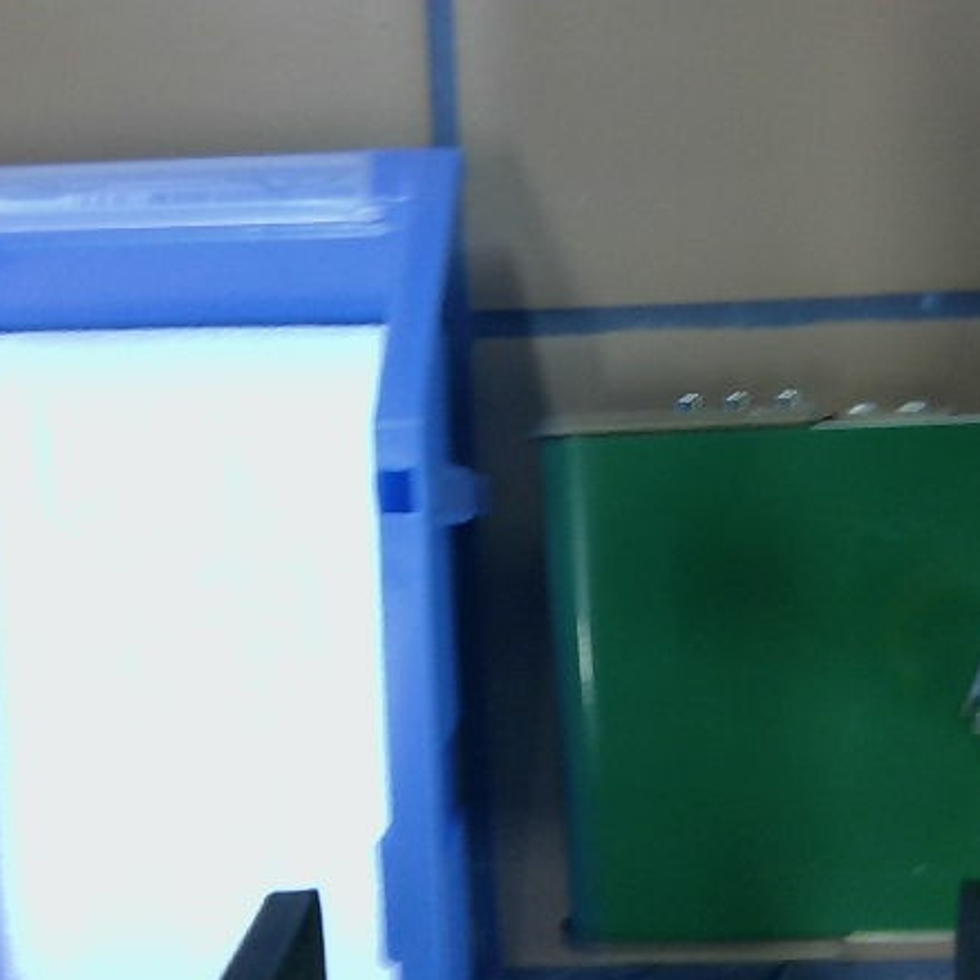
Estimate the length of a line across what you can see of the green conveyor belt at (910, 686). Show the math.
True size: about 14.5 cm
Endpoints: (902, 421), (918, 926)
Size in pixels = sqrt((918 - 902)^2 + (926 - 421)^2) = 505 px
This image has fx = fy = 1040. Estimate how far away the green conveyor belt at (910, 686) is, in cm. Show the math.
Depth = focal length * true size / size in pixels = 1040 * 14.5 / 505 = 29.9 cm
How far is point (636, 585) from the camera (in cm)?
29.9
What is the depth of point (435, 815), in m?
0.24
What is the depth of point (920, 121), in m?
0.36
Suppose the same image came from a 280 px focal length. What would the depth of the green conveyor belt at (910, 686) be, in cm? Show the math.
Depth = focal length * true size / size in pixels = 280 * 14.5 / 505 = 8.0 cm
